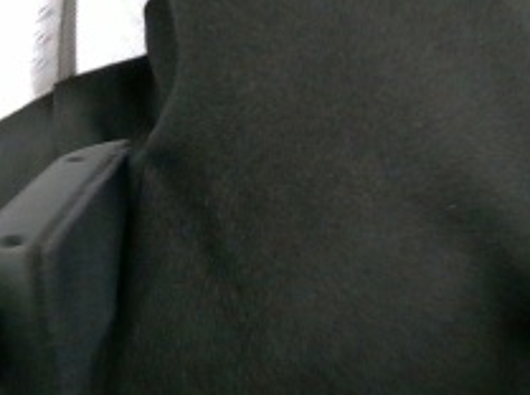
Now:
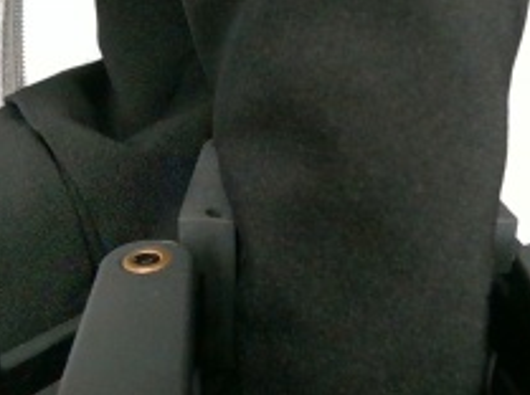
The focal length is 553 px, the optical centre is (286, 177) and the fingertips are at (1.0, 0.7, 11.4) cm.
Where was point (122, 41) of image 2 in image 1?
[163, 52]
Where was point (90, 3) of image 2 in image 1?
[139, 4]
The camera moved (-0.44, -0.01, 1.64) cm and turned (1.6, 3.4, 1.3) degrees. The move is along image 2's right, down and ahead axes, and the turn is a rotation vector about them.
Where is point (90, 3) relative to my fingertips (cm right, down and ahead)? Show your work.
Match in image 1: (139, 4)
Lens distortion: small
With the camera's turn undone = (139, 4) rotated by (-1.6, -3.4, -1.3) degrees = (101, 22)
Parallax in y = 22 - 3 = 19 px
Pixels from centre = 22 - 177 = -155 px
Depth = (focal length * move down - pixels from centre * move ahead) / parallax = (553 * (-0.01) - (-155) * 1.64) / 19 = (-5.53 - (-254.2)) / 19 = 248.67 / 19 = 13.1 cm
Right of the camera = (x - centre x) * depth / focal length = (90 - 286) * 13.1 / 553 = -4.6 cm
Down from the camera = (y - centre y) * depth / focal length = (3 - 177) * 13.1 / 553 = -4.1 cm
From the fingertips = (right, down, depth) - fingertips = (-4.6, -4.1, 13.1) - (1.0, 0.7, 11.4) = (-5.6, -4.8, 1.7) cm
Between the fingers? no
